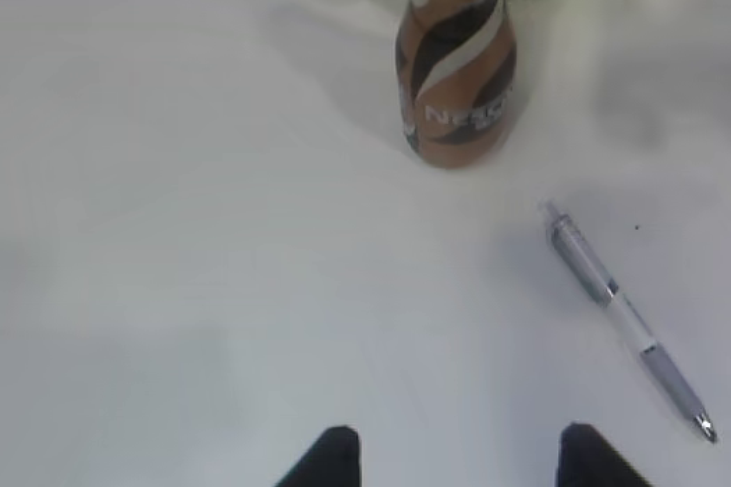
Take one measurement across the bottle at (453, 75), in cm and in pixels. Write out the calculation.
Actual size: about 5.2 cm
Edge pixels: (398, 75), (513, 75)
Apparent size = 513 - 398 = 115 px
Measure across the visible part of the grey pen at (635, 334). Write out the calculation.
Actual size: about 15.0 cm
Edge pixels: (543, 206), (713, 443)
Apparent size = sqrt((713 - 543)^2 + (443 - 206)^2) = 292 px
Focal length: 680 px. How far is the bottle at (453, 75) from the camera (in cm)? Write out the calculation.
Distance = focal length * actual size / apparent size = 680 * 5.2 / 115 = 30.7 cm
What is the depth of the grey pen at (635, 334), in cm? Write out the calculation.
Distance = focal length * actual size / apparent size = 680 * 15.0 / 292 = 34.9 cm
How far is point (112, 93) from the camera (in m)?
0.392
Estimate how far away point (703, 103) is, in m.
0.393
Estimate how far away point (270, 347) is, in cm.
35.5
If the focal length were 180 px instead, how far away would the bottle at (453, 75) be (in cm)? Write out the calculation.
Distance = focal length * actual size / apparent size = 180 * 5.2 / 115 = 8.1 cm
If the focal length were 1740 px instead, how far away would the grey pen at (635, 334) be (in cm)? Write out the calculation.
Distance = focal length * actual size / apparent size = 1740 * 15.0 / 292 = 89.4 cm
